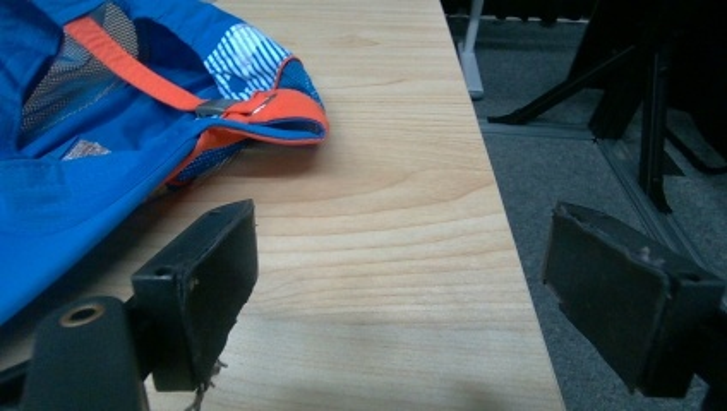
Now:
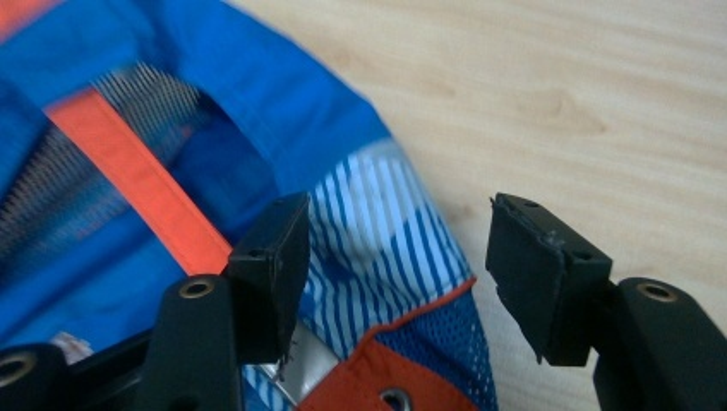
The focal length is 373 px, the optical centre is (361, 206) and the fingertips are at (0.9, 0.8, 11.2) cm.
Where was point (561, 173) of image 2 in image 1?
[357, 59]
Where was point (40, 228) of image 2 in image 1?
[52, 112]
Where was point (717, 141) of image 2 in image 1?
[432, 39]
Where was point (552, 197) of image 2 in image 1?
[353, 67]
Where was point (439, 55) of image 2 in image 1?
[283, 32]
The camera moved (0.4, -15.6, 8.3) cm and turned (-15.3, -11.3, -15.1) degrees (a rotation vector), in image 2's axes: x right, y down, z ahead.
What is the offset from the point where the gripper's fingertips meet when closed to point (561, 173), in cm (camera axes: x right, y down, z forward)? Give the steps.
Match in image 1: (357, 59)
Lens distortion: small
Corrected for the turn = (357, 59) rotated by (15.3, 11.3, 15.1) degrees = (498, -63)
Disparity in y = -63 - 173 = -236 px
Pixels from centre = -63 - 206 = -269 px
Depth = (focal length * move down - pixels from centre * move ahead) / disparity = (373 * (-15.6) - (-269) * 8.3) / (-236) = (-5818.8 - (-2232.7)) / (-236) = -3586.1 / (-236) = 15.2 cm
Right of the camera = (x - centre x) * depth / focal length = (561 - 361) * 15.2 / 373 = 8.2 cm
Down from the camera = (y - centre y) * depth / focal length = (173 - 206) * 15.2 / 373 = -1.3 cm
Offset = (right, down, depth) - fingertips = (8.2, -1.3, 15.2) - (0.9, 0.8, 11.2) = (7.3, -2.1, 4.0) cm
Between the fingers? no
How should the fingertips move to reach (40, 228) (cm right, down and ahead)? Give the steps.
Match in image 1: (52, 112)
Lens distortion: small
Corrected for the turn = (52, 112) rotated by (15.3, 11.3, 15.1) degrees = (175, -55)
Disparity in y = -55 - 228 = -283 px
Pixels from centre = -55 - 206 = -261 px
Depth = (focal length * move down - pixels from centre * move ahead) / disparity = (373 * (-15.6) - (-261) * 8.3) / (-283) = (-5818.8 - (-2166.3)) / (-283) = -3652.5 / (-283) = 12.9 cm
Right of the camera = (x - centre x) * depth / focal length = (40 - 361) * 12.9 / 373 = -11.1 cm
Down from the camera = (y - centre y) * depth / focal length = (228 - 206) * 12.9 / 373 = 0.8 cm
Offset = (right, down, depth) - fingertips = (-11.1, 0.8, 12.9) - (0.9, 0.8, 11.2) = (-12.0, 0.0, 1.7) cm
Between the fingers? no
